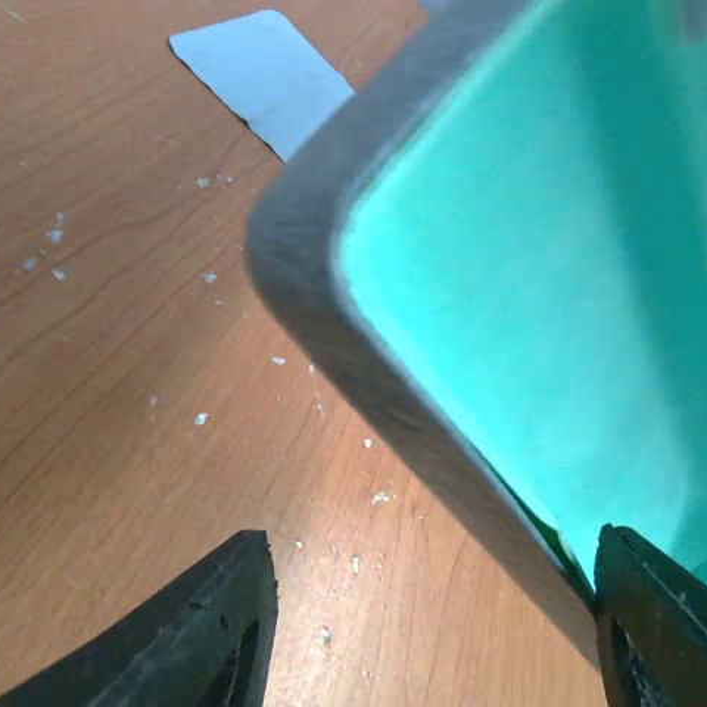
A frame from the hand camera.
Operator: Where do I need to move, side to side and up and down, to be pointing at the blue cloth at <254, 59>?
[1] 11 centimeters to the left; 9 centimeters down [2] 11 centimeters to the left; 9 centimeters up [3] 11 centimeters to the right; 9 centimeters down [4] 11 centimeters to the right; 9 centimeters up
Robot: 2
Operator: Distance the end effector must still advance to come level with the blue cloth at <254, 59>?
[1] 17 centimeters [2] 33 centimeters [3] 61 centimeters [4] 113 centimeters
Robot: 2
